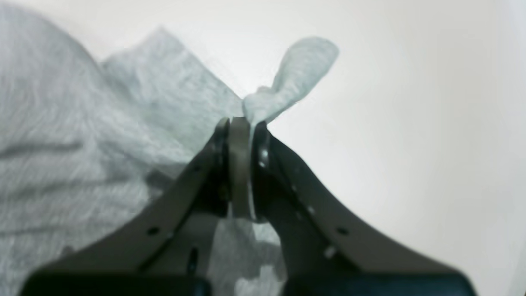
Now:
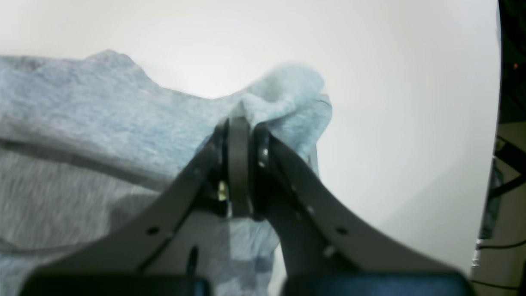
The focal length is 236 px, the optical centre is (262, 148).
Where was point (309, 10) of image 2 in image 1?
[325, 145]
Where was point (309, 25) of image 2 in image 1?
[324, 164]
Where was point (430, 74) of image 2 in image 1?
[479, 209]
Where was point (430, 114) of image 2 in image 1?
[476, 259]
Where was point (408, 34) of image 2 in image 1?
[454, 161]
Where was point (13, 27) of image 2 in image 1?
out of view
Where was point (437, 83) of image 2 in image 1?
[489, 219]
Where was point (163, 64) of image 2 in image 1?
hidden
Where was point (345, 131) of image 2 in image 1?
hidden
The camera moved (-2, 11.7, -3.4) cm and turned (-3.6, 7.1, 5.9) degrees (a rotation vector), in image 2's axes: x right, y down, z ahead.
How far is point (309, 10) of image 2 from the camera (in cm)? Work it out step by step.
In image 1: (325, 145)
Lens distortion: small
Without the rotation = (325, 145) rotated by (3.6, -7.1, -5.9) degrees = (293, 126)
Disparity in y = 126 - 10 = 116 px
Pixels from centre = 126 - 148 = -22 px
Depth = (focal length * move down - pixels from centre * move ahead) / disparity = (236 * 11.7 - (-22) * (-3.4)) / 116 = (2761.2 - 74.8) / 116 = 2686.4 / 116 = 23.2 cm
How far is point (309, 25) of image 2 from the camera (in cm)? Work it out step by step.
In image 1: (324, 164)
Lens distortion: small
Without the rotation = (324, 164) rotated by (3.6, -7.1, -5.9) degrees = (294, 144)
Disparity in y = 144 - 25 = 119 px
Pixels from centre = 144 - 148 = -4 px
Depth = (focal length * move down - pixels from centre * move ahead) / disparity = (236 * 11.7 - (-4) * (-3.4)) / 119 = (2761.2 - 13.6) / 119 = 2747.6 / 119 = 23.1 cm
